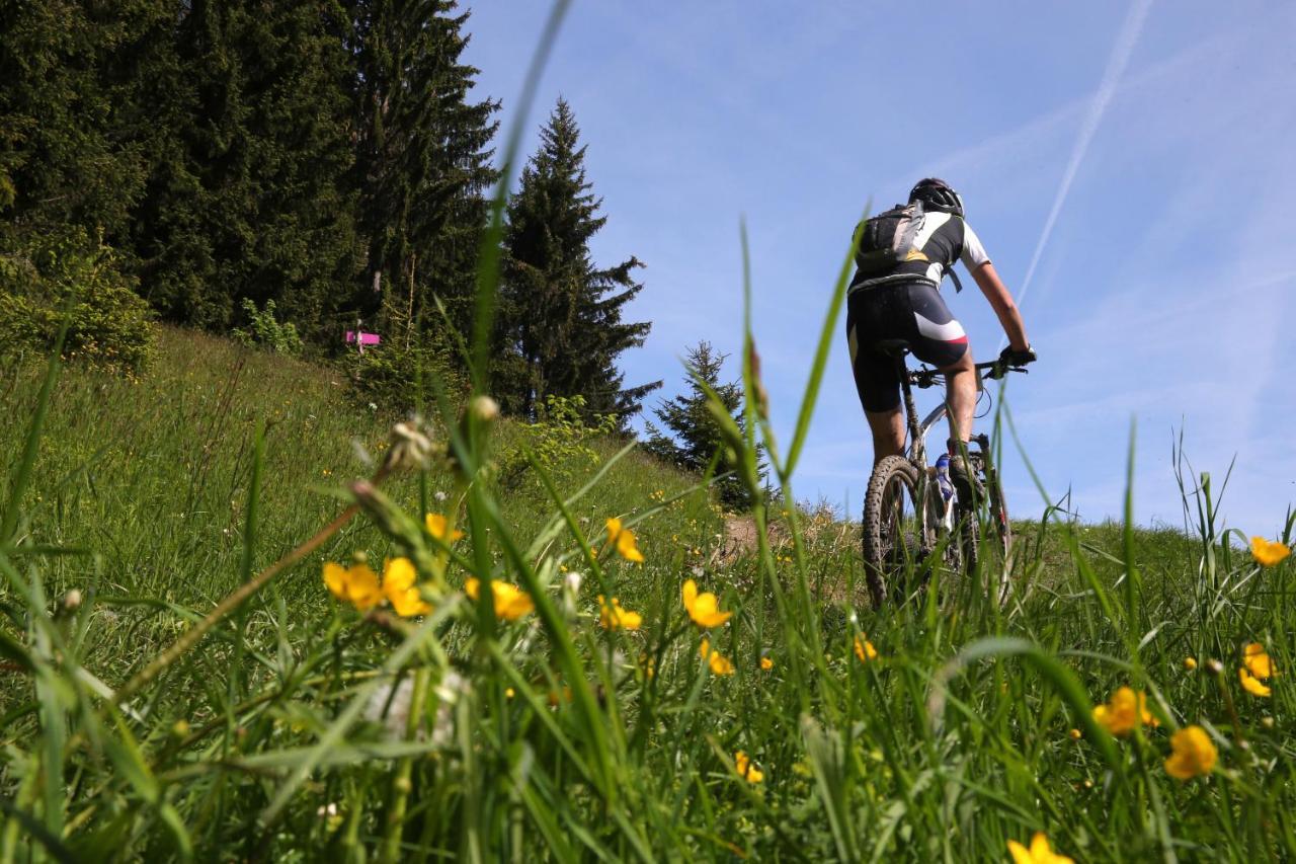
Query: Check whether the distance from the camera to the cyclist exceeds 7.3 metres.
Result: no
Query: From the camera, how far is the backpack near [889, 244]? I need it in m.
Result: 4.4 metres
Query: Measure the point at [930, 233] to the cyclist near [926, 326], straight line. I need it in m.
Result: 0.5 metres
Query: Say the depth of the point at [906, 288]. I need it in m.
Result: 4.4 metres
